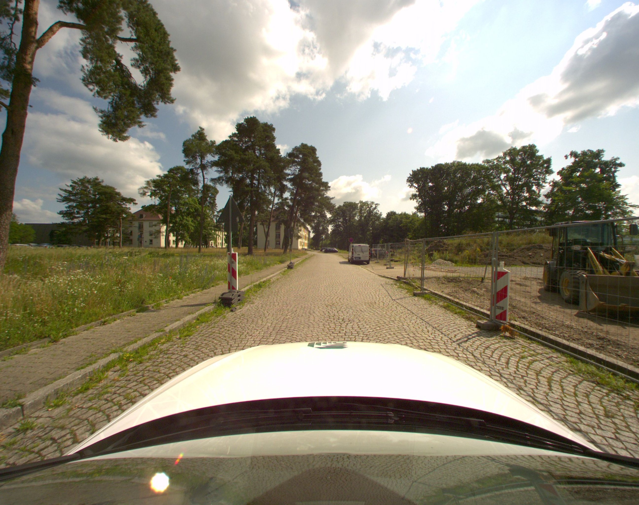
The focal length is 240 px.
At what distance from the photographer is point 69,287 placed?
14.7 ft

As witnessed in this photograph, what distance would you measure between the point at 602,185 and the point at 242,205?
60972mm

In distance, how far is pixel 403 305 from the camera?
6522 millimetres

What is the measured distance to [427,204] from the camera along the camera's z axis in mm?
74545

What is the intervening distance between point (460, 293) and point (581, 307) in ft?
9.30

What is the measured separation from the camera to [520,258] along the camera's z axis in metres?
21.1

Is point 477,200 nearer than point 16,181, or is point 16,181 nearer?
point 16,181

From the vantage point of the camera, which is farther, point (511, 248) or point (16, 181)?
point (511, 248)

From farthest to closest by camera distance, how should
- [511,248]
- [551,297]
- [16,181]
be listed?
1. [511,248]
2. [16,181]
3. [551,297]

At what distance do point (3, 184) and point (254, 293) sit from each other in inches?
430

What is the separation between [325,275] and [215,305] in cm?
789

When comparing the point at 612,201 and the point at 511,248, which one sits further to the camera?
the point at 612,201

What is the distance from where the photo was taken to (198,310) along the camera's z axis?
5585 millimetres

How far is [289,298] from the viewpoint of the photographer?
7.37 meters

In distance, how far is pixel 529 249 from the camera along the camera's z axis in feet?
70.8

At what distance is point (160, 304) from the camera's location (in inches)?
236

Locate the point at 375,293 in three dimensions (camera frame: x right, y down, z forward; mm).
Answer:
(1730, 1405, 7969)

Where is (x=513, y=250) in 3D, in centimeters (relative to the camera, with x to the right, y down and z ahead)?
(1814, -6, 2282)

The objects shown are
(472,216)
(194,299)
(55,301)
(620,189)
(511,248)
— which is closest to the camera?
(55,301)

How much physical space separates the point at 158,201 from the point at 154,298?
62602 millimetres

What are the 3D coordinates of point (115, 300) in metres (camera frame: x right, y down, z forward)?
(-4.54, 1.06, 5.20)

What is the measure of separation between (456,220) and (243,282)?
224ft

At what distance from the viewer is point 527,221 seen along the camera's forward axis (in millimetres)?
55786
